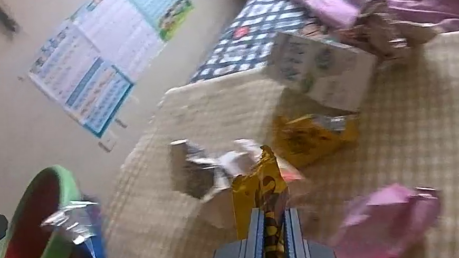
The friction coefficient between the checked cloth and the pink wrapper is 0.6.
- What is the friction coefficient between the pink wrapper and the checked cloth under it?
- The friction coefficient is 0.6.
- Of the yellow packet located at x=313, y=134 and the yellow snack wrapper located at x=260, y=196, which lies nearer to the camera?
- the yellow snack wrapper
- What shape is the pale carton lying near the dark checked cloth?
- It is a rectangular box shape.
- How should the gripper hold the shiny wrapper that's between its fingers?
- Pinch it gently but firmly.
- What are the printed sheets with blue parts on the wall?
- They look like calendar pages or posters with printed grids.
- Does a 10 cm opening suffice to grasp the item located at x=323, y=72 across its width? Write 1 for yes and 0 for no.
- 1
